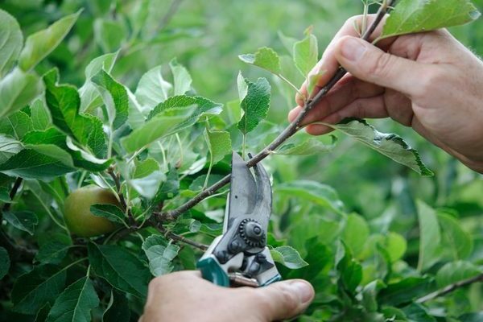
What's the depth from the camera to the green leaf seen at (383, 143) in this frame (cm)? 65.1cm
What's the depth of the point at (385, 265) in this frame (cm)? 84.5cm
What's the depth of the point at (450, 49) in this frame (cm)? 64.8cm
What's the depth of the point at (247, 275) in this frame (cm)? 63.4cm
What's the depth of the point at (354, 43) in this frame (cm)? 63.8cm
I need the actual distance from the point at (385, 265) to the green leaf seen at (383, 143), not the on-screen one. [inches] 8.9in
